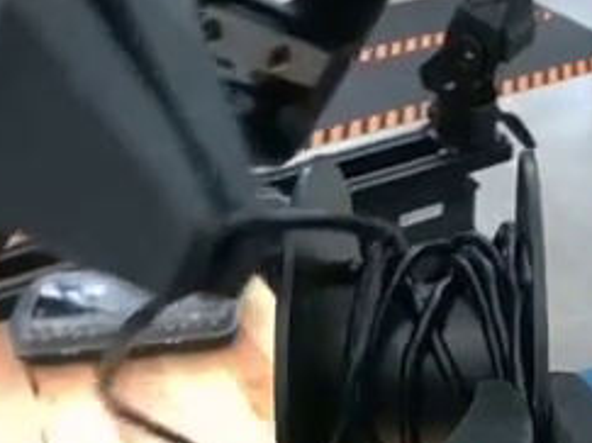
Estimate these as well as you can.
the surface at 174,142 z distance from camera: 10 cm.
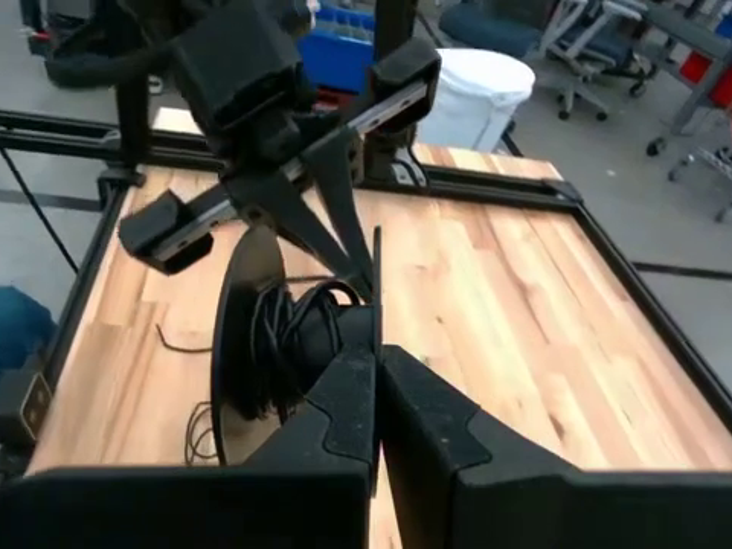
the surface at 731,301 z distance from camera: 228 cm.
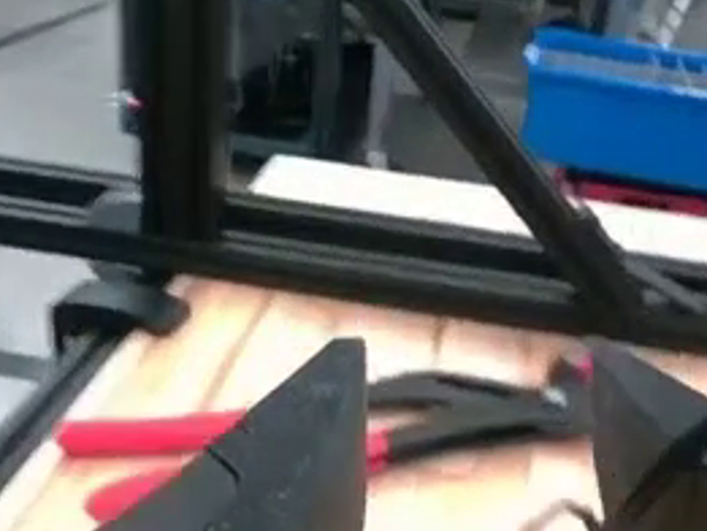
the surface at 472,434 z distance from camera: 35 cm.
